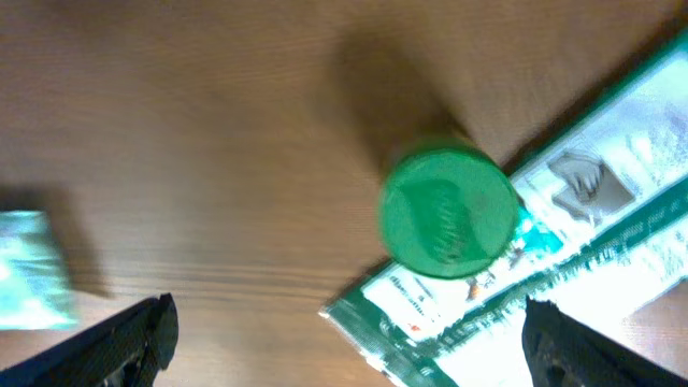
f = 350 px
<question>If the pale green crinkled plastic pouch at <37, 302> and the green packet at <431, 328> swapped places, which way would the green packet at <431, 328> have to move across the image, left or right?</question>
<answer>left</answer>
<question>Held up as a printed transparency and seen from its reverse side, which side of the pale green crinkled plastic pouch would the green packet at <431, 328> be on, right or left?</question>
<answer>left</answer>
